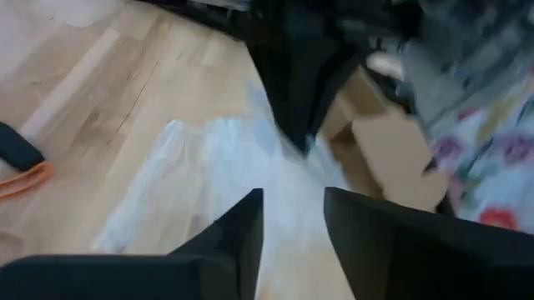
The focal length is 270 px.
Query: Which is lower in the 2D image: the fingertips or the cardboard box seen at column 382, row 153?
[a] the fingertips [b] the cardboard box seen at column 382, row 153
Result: a
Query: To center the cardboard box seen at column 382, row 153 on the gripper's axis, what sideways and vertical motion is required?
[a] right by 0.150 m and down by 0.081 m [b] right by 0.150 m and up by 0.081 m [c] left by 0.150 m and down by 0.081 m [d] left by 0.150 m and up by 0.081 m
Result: a
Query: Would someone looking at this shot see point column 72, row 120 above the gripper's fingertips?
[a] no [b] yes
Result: b
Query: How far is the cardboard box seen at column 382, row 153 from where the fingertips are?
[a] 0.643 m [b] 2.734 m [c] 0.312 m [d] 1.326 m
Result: c
